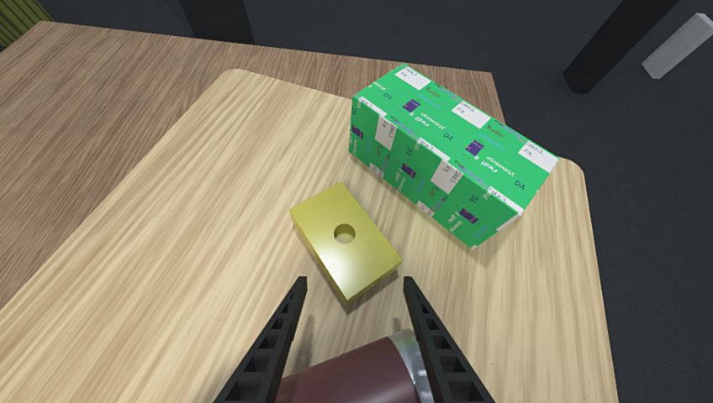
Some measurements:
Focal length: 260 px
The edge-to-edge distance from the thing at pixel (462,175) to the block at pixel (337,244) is 4.6 centimetres.
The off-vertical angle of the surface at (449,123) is 90°.
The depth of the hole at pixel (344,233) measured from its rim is 1.4 centimetres.
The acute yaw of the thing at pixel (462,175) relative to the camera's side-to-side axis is 44°.
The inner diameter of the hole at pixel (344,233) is 1.8 centimetres.
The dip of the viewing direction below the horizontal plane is 61°.
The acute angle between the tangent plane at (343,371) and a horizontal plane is 50°.
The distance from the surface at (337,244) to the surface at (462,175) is 10.8 centimetres.
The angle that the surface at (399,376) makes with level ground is 23°.
